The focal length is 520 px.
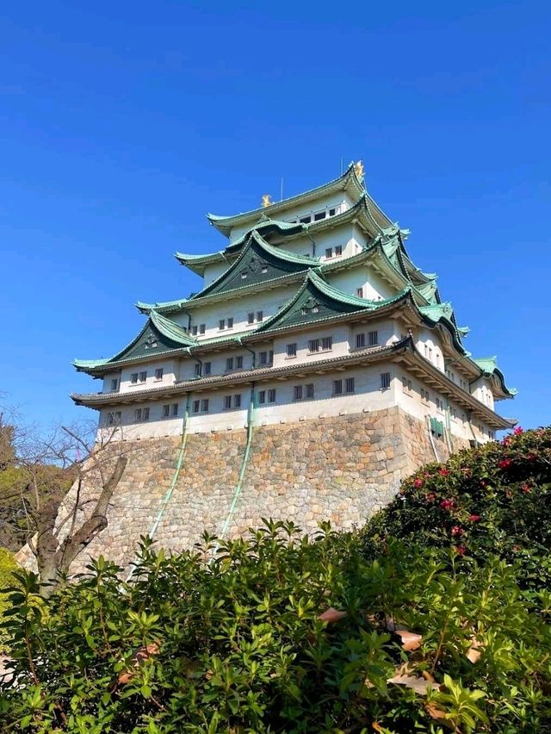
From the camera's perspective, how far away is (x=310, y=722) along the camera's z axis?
2.71 metres

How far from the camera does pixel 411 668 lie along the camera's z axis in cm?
266

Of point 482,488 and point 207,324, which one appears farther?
point 207,324

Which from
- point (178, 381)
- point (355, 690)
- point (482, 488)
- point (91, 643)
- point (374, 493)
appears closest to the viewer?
point (355, 690)

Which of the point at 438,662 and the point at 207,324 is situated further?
the point at 207,324

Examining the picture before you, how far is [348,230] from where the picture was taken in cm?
2889

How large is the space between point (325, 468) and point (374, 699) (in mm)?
19700

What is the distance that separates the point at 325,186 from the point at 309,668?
3121 centimetres

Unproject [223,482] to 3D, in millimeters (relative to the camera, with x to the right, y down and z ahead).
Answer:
(-2457, 5463, 24500)

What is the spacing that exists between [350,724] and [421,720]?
1.21 feet

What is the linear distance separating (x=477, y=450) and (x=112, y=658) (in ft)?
20.1

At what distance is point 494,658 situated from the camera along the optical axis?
258 centimetres

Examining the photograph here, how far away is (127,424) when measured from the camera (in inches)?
1191

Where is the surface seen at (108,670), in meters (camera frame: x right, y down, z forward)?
(-1.02, 1.84, 3.15)

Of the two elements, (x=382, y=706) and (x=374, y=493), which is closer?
(x=382, y=706)

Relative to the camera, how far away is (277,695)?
9.07 ft

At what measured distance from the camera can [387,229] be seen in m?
31.0

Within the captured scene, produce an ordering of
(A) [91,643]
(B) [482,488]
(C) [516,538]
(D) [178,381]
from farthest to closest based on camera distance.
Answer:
(D) [178,381]
(B) [482,488]
(C) [516,538]
(A) [91,643]

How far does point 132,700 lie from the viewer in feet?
10.3

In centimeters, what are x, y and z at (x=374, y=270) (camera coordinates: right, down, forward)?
(512, -494, 2673)

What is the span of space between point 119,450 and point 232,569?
26943 millimetres

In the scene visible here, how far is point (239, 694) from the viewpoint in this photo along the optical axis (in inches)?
106

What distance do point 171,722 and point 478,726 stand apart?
160 cm
